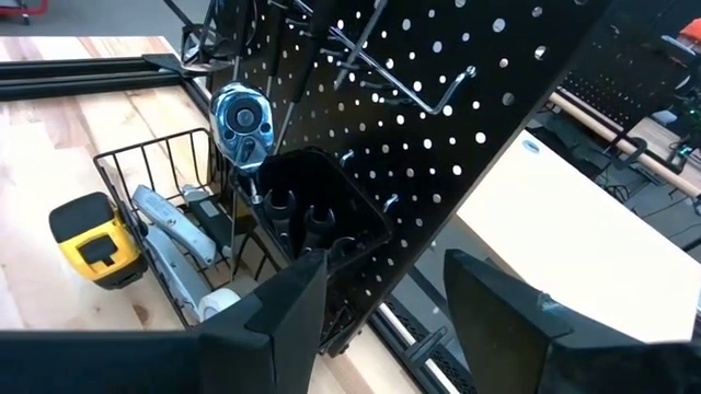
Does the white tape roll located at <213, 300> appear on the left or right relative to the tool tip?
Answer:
Left.
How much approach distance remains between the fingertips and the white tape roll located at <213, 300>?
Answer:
Around 15.5 cm.
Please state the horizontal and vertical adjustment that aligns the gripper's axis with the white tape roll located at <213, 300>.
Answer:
13.0 cm left and 13.1 cm down.
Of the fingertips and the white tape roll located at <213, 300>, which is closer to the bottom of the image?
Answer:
The white tape roll located at <213, 300>.
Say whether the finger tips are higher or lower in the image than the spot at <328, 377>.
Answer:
Higher.
